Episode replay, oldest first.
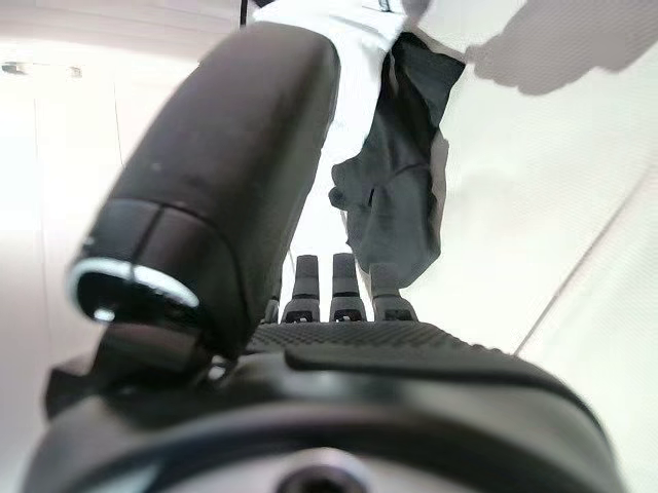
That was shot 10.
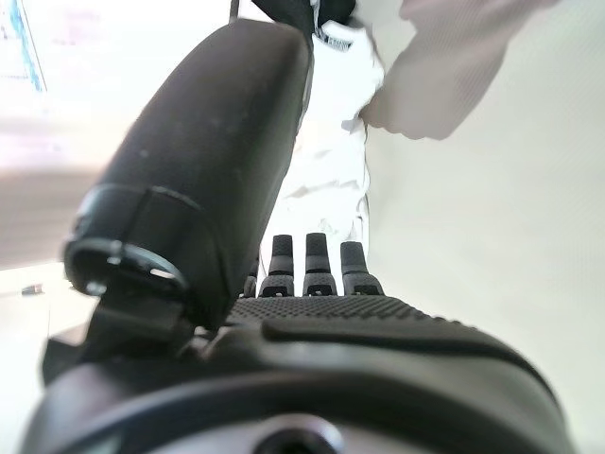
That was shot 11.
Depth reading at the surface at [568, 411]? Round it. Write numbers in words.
Twenty-five centimetres
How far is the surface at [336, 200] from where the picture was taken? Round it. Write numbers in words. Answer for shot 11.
Forty-seven centimetres
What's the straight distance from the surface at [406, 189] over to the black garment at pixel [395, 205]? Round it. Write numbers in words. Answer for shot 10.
Three centimetres
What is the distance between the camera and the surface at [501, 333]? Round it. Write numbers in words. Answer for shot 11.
Thirty centimetres
